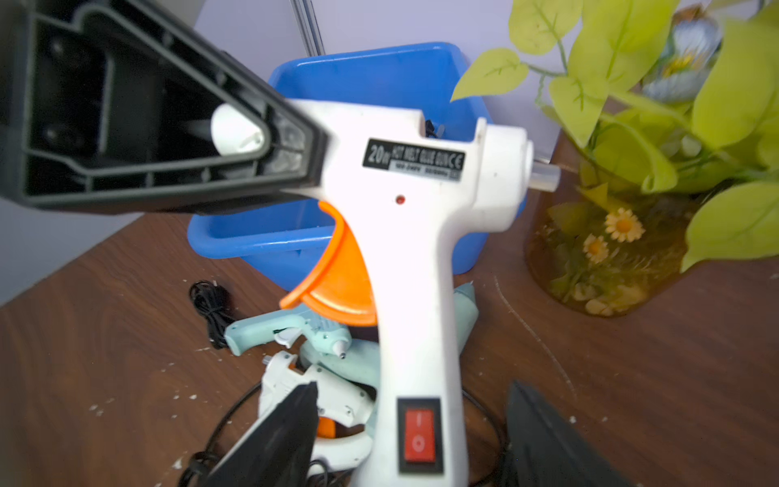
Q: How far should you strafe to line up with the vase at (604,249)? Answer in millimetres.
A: right 167
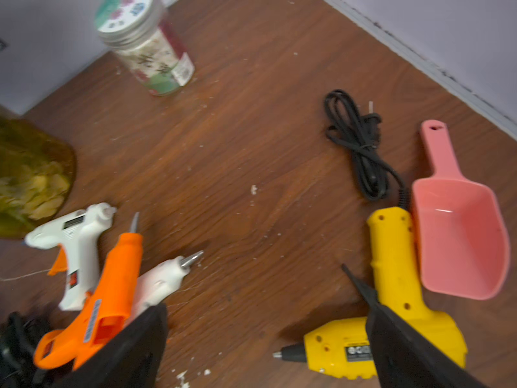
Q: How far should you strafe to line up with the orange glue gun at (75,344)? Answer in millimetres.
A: left 162
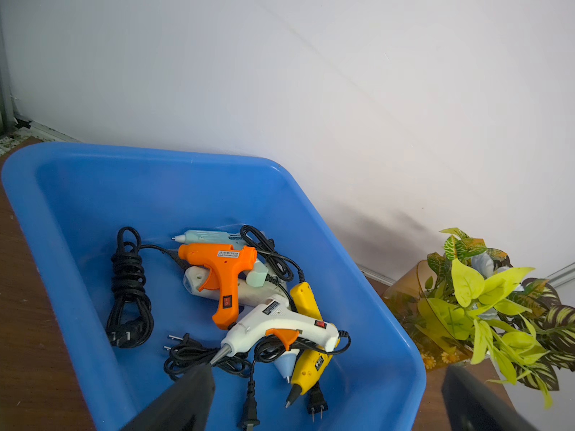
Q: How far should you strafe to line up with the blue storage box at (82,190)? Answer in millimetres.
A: left 240
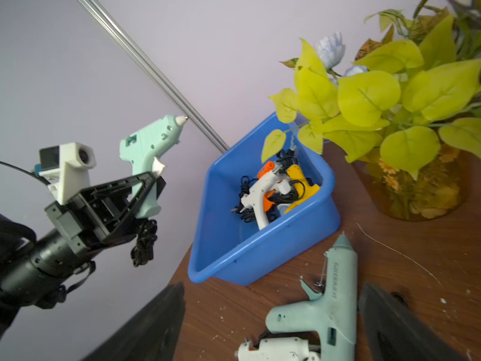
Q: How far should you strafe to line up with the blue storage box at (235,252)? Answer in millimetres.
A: left 54
